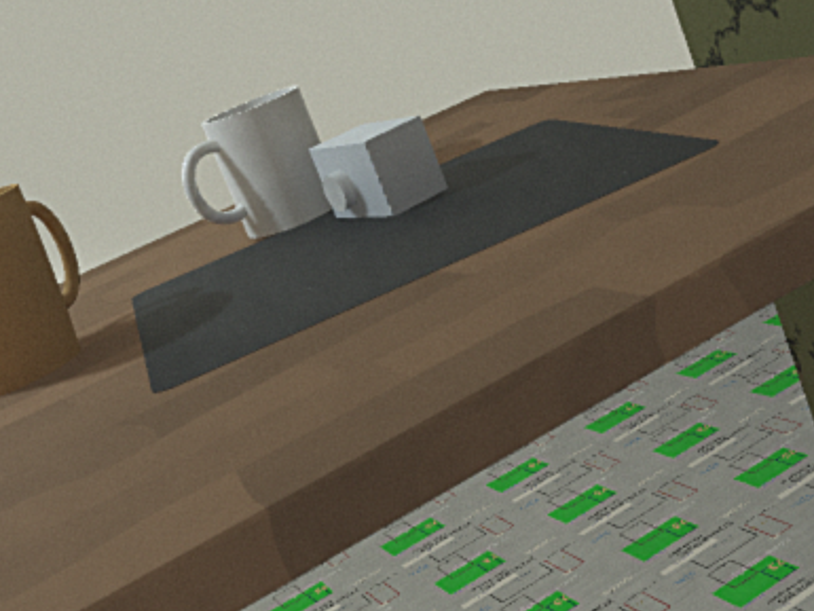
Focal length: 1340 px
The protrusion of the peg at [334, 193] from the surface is 0.010 meters.
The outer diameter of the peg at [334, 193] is 0.027 meters.
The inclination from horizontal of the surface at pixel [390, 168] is 90°.
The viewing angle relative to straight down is 75°.
